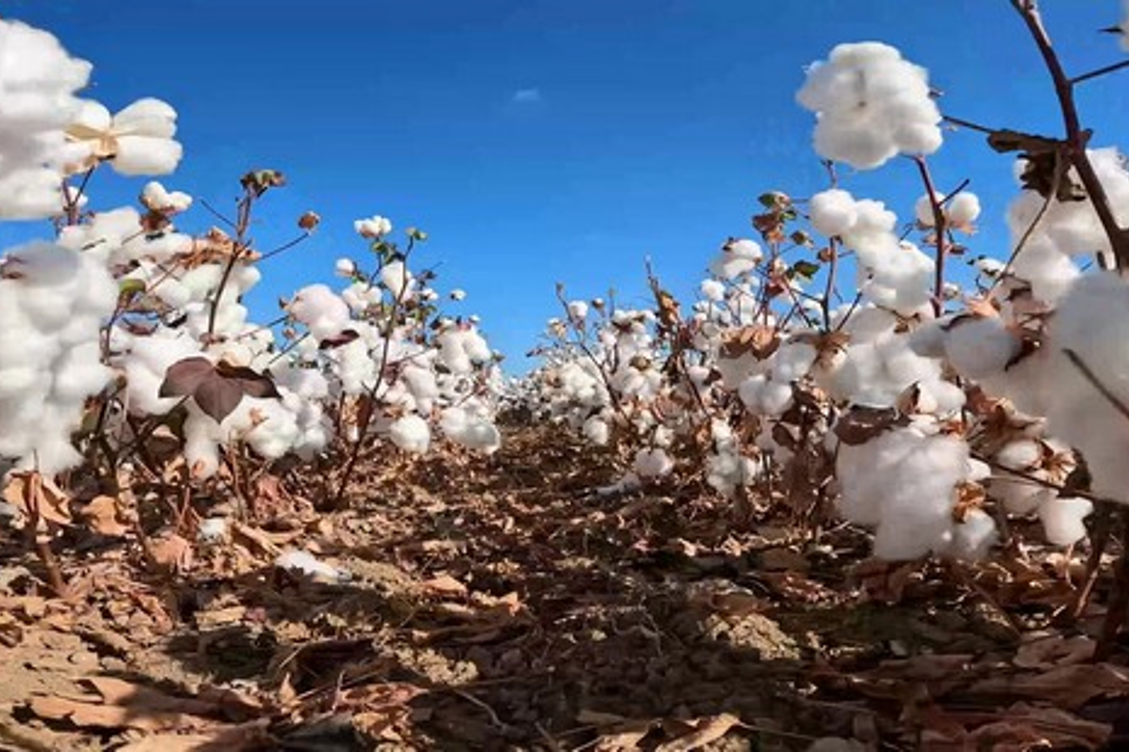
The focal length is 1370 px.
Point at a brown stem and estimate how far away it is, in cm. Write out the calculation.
Location: (938, 234)
Opposite edges: (926, 158), (943, 311)
Size in pixels = sqrt((943 - 926)**2 + (311 - 158)**2) = 154 px
Real size ~ 9.1 cm
Depth = focal length * real size / size in pixels = 1370 * 9.1 / 154 = 81.0 cm
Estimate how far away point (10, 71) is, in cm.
47.3
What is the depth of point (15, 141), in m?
0.487
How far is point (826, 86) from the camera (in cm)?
72.0
